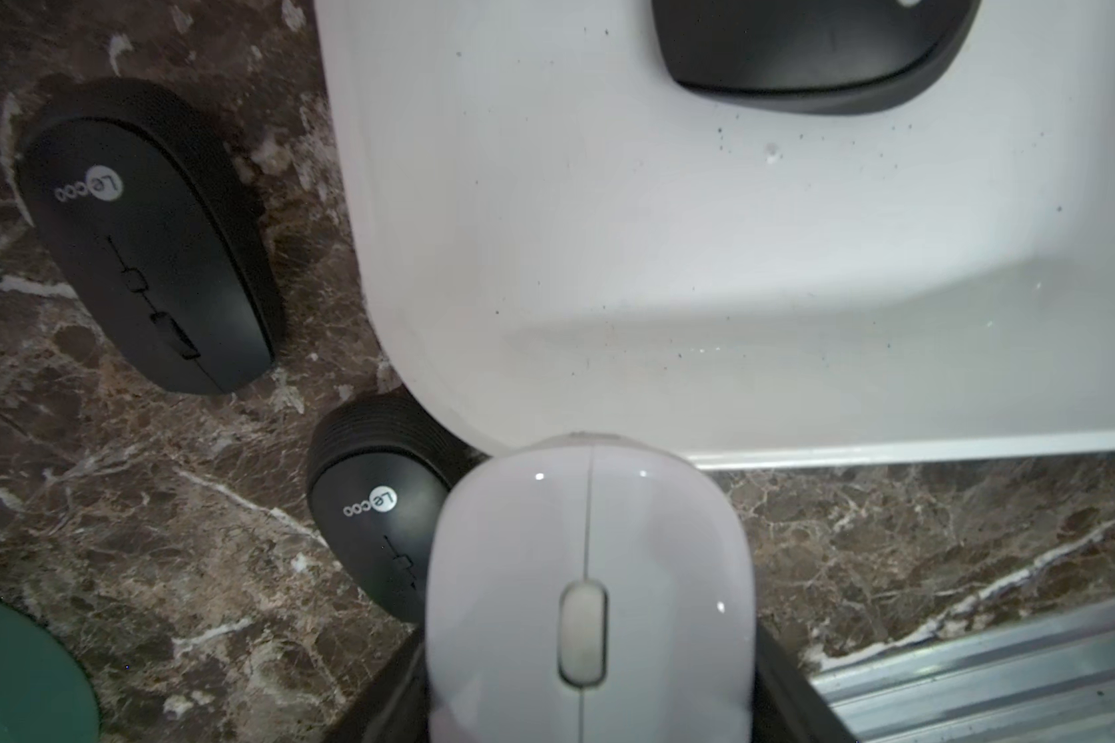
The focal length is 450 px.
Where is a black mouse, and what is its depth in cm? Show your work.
Position in the image: (802, 50)
Edge pixels: (661, 51), (958, 51)
Apparent size = 958 - 661 = 297 px
True size ~ 8.5 cm
Distance from the camera = focal length * true size / apparent size = 450 * 8.5 / 297 = 12.9 cm
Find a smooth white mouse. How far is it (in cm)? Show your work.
Position in the image: (638, 522)
Edge pixels: (426, 611), (754, 611)
Apparent size = 754 - 426 = 328 px
True size ~ 5.4 cm
Distance from the camera = focal length * true size / apparent size = 450 * 5.4 / 328 = 7.4 cm
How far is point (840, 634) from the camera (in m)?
0.218
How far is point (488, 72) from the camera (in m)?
0.154
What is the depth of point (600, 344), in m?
0.178
